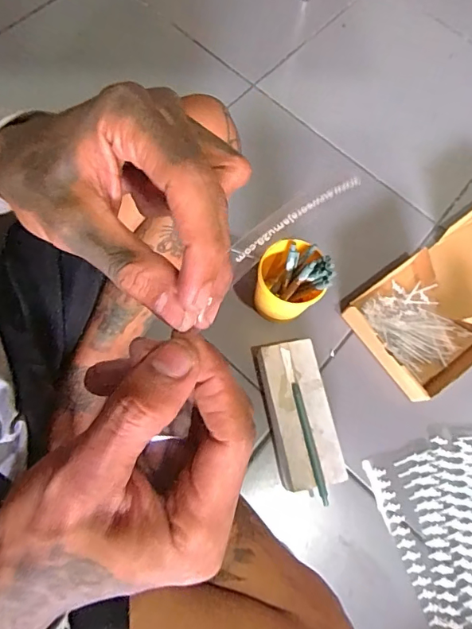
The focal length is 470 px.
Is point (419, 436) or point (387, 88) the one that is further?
point (387, 88)

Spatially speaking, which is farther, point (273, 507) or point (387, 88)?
point (387, 88)

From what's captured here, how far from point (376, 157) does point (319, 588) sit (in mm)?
626

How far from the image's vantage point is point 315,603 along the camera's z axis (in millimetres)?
484

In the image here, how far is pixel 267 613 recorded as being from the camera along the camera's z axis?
1.554 ft

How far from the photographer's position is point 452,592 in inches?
24.57

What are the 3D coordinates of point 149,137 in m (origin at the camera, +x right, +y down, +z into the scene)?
(-0.033, -0.069, 0.171)

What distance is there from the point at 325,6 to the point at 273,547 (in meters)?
0.928

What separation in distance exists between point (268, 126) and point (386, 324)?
15.46 inches

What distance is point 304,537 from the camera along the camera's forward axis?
0.624 meters

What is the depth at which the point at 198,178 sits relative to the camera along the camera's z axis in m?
0.168

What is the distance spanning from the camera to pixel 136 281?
0.612 ft

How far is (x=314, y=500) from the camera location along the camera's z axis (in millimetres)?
639

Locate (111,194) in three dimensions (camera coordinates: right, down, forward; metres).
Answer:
(-0.053, -0.053, 0.193)

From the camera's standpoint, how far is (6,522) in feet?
0.608

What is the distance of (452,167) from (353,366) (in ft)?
1.275

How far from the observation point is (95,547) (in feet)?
0.589

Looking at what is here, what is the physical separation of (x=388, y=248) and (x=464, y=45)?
0.487 meters

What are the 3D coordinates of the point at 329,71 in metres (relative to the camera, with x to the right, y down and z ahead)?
(0.173, -0.458, 0.815)

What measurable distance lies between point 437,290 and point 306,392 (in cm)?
27.2
